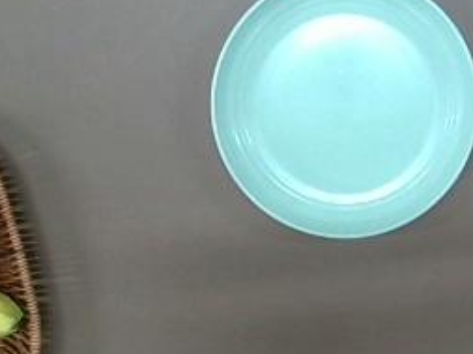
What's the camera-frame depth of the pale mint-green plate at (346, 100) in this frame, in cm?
Looking through the camera, the pale mint-green plate at (346, 100) is about 55.3 cm away.

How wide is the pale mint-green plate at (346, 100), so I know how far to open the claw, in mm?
The physical width of the pale mint-green plate at (346, 100) comes out to 195 mm.

